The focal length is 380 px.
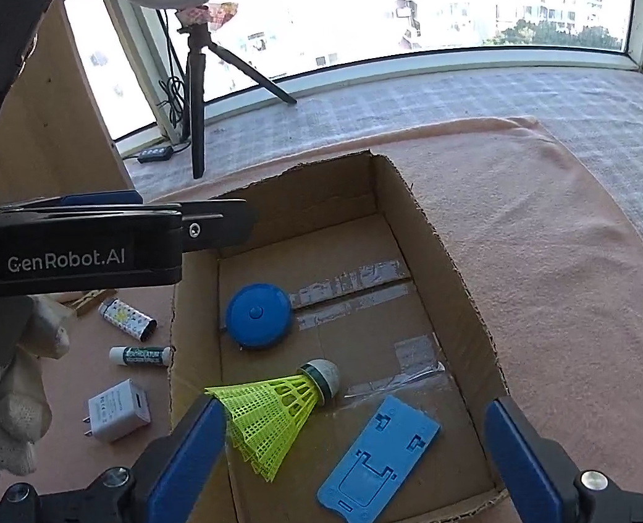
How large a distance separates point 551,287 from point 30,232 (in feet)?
1.00

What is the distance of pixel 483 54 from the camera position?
0.54 m

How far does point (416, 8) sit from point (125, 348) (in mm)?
606

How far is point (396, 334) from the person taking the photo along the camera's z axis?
0.25 m

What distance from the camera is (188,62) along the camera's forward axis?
0.42 meters

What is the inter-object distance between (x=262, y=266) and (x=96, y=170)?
0.33 metres

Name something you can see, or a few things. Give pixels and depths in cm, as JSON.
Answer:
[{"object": "yellow shuttlecock", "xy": [277, 412], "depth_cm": 19.9}, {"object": "blue phone stand", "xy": [379, 462], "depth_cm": 19.0}, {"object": "cardboard box", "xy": [446, 266], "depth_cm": 21.5}, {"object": "blue round case", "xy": [259, 314], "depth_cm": 27.0}, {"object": "pink cloth", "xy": [567, 264], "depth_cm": 25.9}]

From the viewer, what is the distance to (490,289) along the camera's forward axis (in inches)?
10.42

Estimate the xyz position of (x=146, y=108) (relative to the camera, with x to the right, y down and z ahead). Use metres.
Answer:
(-0.301, -0.266, 0.568)

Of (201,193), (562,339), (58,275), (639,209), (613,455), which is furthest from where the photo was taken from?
(201,193)

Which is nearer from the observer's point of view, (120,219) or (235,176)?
(120,219)

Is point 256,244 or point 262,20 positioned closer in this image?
point 256,244

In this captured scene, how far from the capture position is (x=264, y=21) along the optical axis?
50.2cm

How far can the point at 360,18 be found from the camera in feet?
1.67

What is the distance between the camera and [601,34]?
49.6cm

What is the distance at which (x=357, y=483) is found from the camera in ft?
0.61

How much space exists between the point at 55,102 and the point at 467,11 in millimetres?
631

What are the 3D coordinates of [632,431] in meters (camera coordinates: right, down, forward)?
(0.201, 0.106, 0.167)
